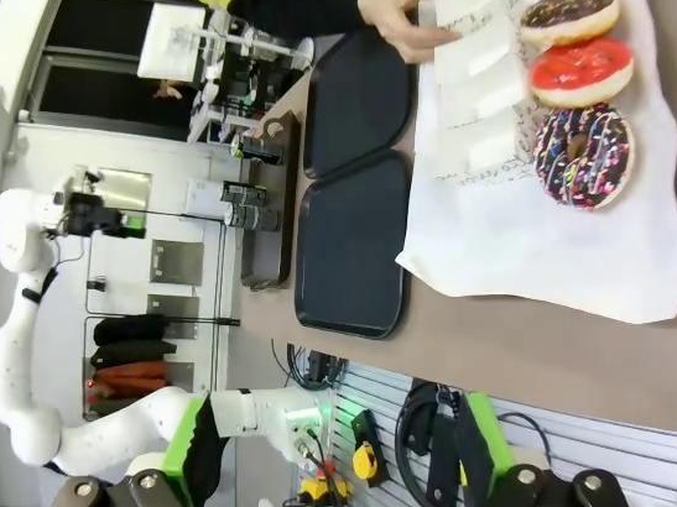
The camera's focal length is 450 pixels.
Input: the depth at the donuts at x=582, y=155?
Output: Approx. 29.8 cm.
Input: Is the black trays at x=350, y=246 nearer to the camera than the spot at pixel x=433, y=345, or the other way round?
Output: The spot at pixel x=433, y=345.
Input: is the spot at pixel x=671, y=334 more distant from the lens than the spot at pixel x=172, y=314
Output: Nope.
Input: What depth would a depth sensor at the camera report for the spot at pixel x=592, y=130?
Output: Approx. 28.7 cm.
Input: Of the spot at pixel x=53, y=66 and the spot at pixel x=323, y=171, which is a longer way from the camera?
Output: The spot at pixel x=53, y=66.
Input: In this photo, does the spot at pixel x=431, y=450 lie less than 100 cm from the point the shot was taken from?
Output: Yep.
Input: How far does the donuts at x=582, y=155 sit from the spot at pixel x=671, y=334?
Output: Approx. 14.7 cm.
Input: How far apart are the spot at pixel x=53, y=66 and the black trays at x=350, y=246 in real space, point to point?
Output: Approx. 414.9 cm.
